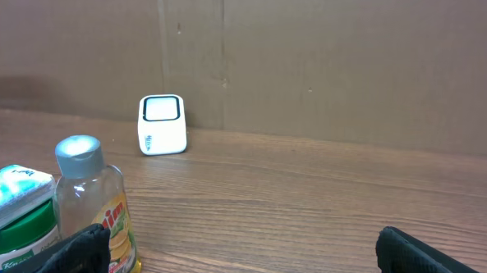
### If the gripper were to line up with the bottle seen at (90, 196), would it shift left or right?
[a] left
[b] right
a

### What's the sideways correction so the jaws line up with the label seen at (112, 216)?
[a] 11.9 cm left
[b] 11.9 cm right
a

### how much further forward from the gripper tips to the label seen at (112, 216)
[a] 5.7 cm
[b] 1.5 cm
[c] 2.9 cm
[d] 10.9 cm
d

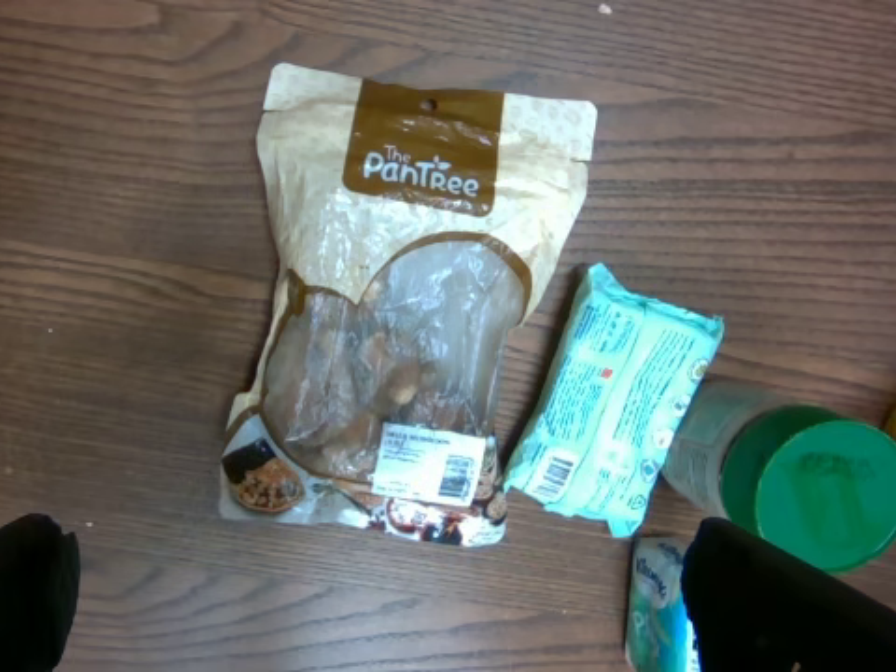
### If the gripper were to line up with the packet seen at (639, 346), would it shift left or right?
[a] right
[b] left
a

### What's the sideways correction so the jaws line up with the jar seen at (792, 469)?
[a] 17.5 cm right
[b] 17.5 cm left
a

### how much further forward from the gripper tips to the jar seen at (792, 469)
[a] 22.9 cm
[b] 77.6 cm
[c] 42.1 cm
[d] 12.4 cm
d

